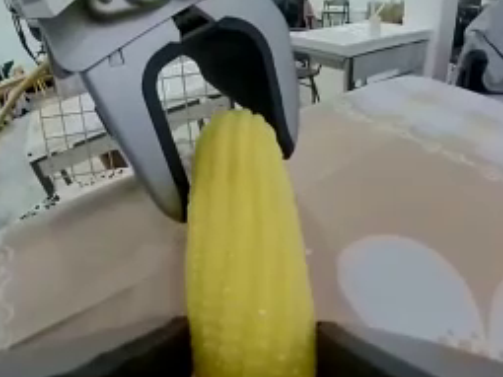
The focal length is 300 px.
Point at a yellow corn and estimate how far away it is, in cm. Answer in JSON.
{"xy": [249, 297], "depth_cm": 9.3}
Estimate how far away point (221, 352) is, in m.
0.085
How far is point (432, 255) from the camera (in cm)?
14.5
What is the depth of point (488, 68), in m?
0.859
